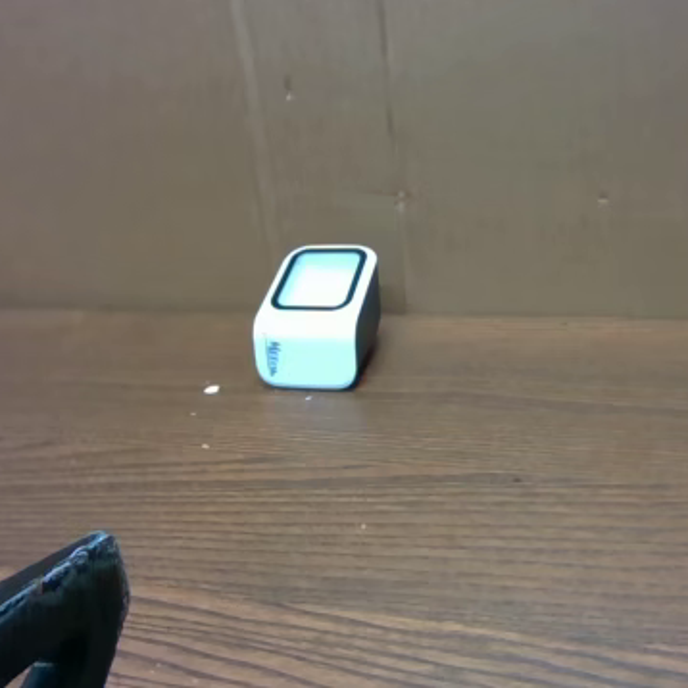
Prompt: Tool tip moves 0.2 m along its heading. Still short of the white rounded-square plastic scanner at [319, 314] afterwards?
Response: yes

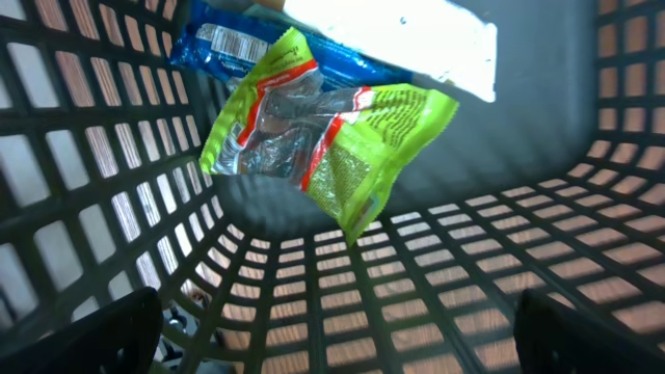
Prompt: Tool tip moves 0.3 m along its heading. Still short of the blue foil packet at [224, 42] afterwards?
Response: no

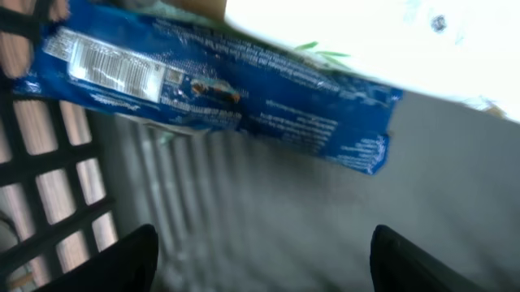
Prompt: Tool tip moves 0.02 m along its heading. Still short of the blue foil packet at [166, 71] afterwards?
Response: yes

